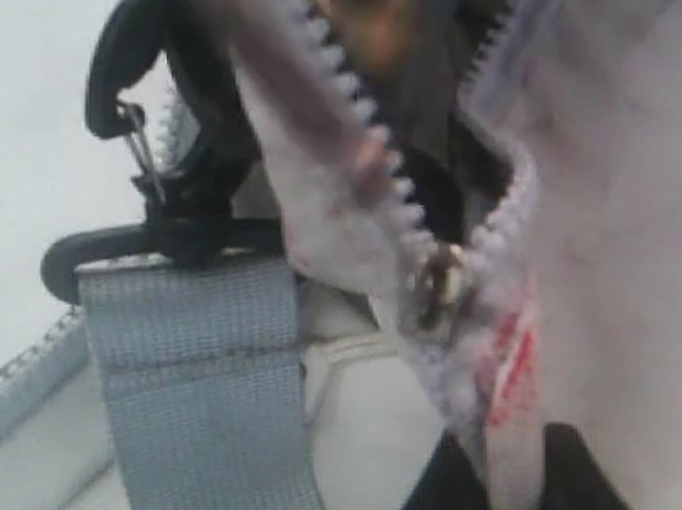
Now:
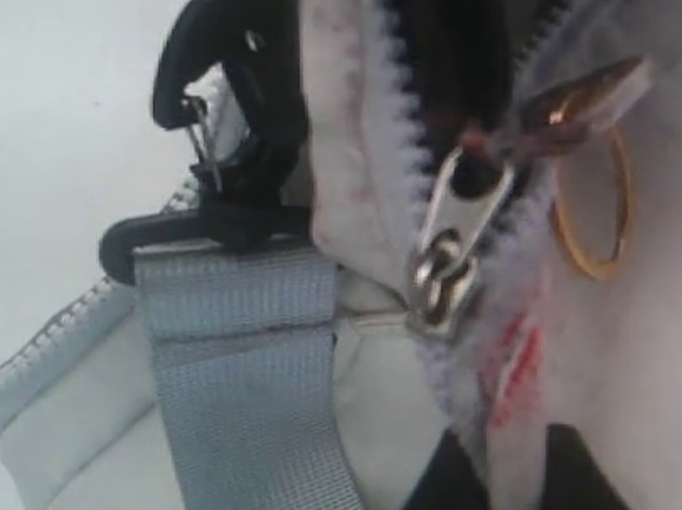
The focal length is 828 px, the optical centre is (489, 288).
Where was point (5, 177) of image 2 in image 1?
out of view
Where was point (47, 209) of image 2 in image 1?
out of view
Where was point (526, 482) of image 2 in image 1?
moved
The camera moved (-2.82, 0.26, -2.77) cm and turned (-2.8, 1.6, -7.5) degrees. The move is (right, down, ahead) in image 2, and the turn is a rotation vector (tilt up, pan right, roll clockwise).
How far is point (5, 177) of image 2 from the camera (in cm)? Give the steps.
Match in image 1: out of view, so can't triangulate
Estimated depth ≈ 27.2 cm
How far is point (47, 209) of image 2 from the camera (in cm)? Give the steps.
Match in image 1: out of view, so can't triangulate
Estimated depth ≈ 27.0 cm
